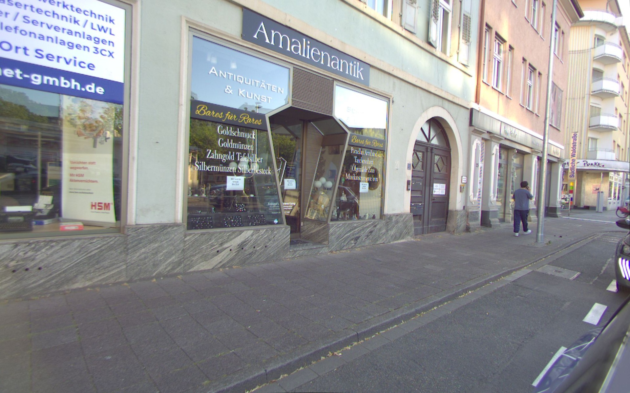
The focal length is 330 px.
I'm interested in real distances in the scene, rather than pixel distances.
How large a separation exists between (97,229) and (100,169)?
73 centimetres

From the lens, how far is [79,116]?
164 inches

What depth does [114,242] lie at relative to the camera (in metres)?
3.91

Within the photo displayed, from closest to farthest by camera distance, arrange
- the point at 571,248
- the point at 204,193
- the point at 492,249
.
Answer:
the point at 204,193
the point at 492,249
the point at 571,248

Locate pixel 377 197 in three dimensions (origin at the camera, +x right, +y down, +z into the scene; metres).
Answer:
(1.59, 0.11, 7.75)

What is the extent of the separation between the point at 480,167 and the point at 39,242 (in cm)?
1115

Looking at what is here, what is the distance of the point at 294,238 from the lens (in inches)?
266

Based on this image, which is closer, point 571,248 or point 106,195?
point 106,195

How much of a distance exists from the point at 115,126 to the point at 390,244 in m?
5.66

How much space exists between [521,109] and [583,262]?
8.58 m

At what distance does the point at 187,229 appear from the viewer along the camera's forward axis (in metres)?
4.47

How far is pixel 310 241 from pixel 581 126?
3552 centimetres

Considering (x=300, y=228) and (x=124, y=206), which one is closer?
(x=124, y=206)

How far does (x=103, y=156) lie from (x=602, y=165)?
3682cm

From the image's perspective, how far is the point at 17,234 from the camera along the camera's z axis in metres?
3.42

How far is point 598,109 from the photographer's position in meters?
31.0

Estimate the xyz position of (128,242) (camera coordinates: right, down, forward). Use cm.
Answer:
(-224, 59, 400)

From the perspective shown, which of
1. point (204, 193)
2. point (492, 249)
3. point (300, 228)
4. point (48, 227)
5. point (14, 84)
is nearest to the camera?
point (14, 84)

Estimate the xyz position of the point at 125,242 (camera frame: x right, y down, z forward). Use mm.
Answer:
(-2264, 591, 3978)

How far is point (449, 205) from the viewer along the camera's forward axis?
1020 centimetres

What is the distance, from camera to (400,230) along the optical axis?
7.87 metres

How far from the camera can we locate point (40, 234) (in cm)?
356

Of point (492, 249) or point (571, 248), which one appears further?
point (571, 248)
